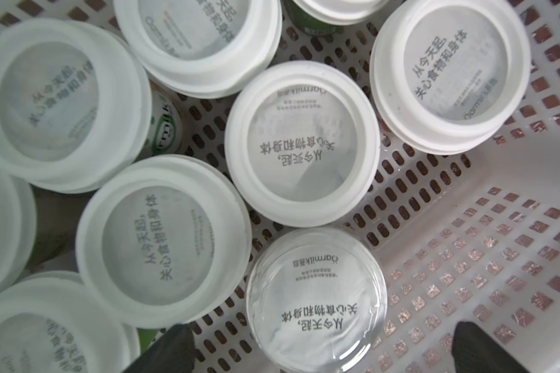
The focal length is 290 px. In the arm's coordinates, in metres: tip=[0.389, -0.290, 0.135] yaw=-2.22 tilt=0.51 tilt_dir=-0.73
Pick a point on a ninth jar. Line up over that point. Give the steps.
Ninth jar: pixel (314, 301)
Spot straight below the gripper: (318, 280)
Offset right in the image ≈ -0.002 m
Offset up in the image ≈ -0.010 m
Image right, in the arm's axes = (cos(yaw), sin(yaw)) = (cos(-2.22), sin(-2.22)) = (-0.605, -0.797)
Image up, in the arm's axes = (-sin(yaw), cos(yaw)) = (0.797, -0.605)
Move = offset right × image right + offset up × image up = -0.002 × (-0.605, -0.797) + (-0.010) × (0.797, -0.605) = (-0.007, 0.008) m
New position = tip + move = (0.389, -0.290) + (-0.007, 0.008) = (0.382, -0.282) m
Distance to move = √((-0.007)² + 0.008²) = 0.011 m
Lined up to begin with (within 0.02 m)? 0.011 < 0.02, so yes
